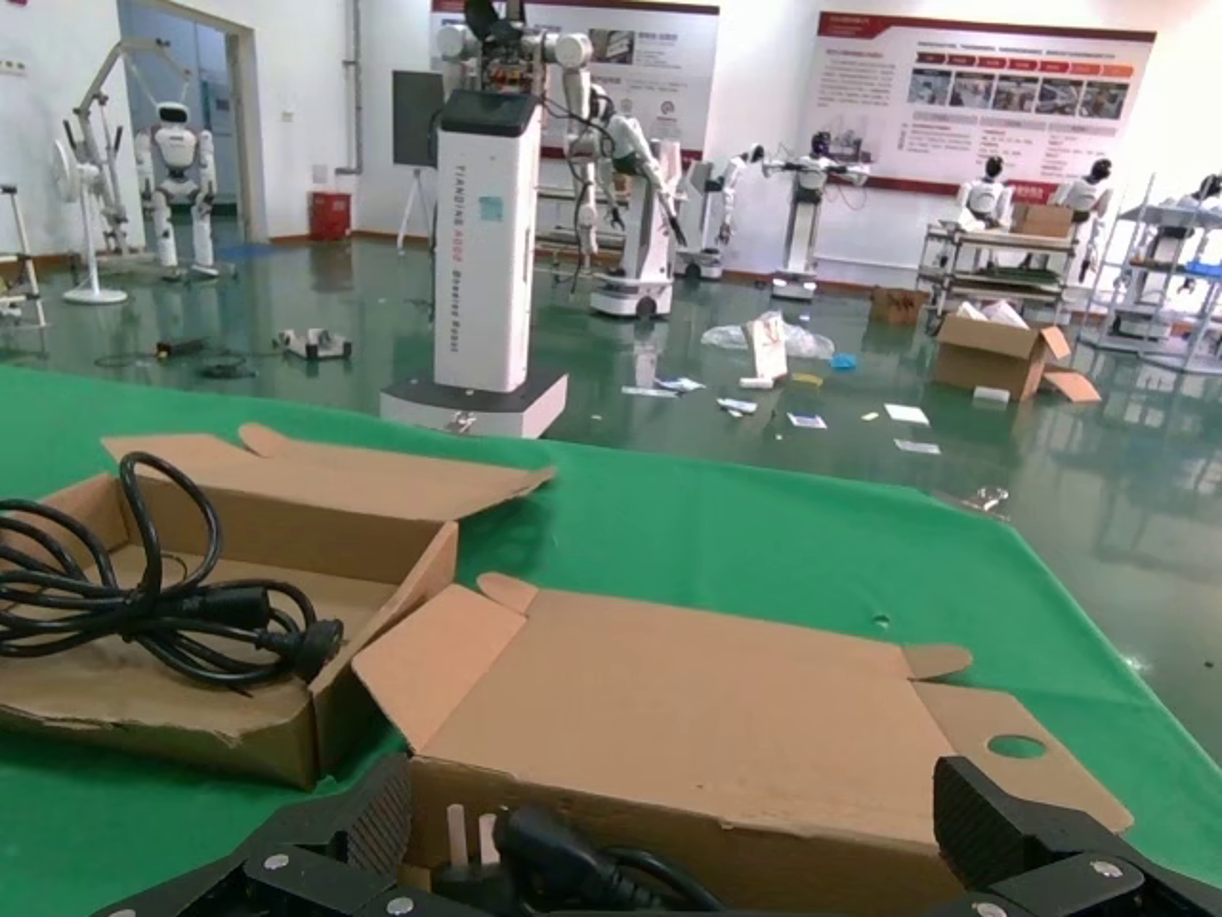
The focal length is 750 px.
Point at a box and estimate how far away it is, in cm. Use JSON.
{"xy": [757, 753], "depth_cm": 33.2}
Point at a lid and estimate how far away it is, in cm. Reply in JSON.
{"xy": [417, 486], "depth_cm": 60.4}
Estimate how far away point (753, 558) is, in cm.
59.0
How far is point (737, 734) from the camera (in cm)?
34.8
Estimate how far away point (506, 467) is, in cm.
69.0
